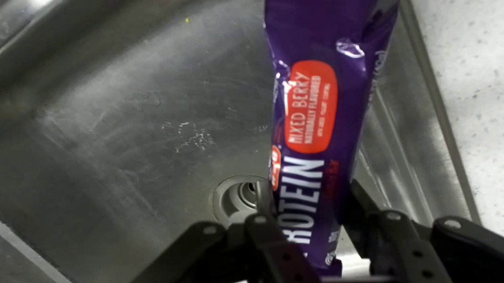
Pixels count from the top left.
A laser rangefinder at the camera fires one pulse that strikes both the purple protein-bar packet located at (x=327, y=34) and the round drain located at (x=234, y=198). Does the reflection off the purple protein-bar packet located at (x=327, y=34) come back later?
No.
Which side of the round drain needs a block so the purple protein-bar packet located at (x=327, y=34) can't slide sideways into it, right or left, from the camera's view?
Right.
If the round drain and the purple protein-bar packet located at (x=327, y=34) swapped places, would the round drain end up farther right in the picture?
Yes.
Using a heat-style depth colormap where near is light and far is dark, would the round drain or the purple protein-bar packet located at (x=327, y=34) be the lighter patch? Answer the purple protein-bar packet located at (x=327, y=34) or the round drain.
The purple protein-bar packet.
